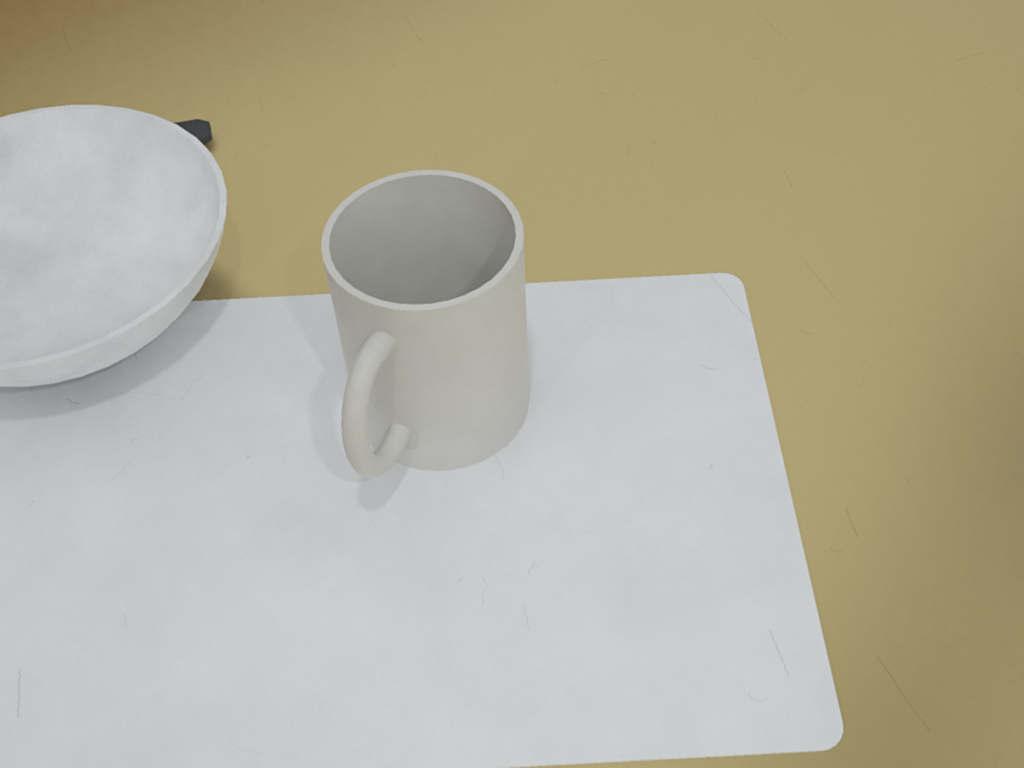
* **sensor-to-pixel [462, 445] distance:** 522 mm
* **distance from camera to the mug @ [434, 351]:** 473 mm
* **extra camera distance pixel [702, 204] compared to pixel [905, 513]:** 125 mm
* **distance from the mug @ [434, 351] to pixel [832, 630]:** 190 mm
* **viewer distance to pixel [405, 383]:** 489 mm
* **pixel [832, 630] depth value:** 480 mm
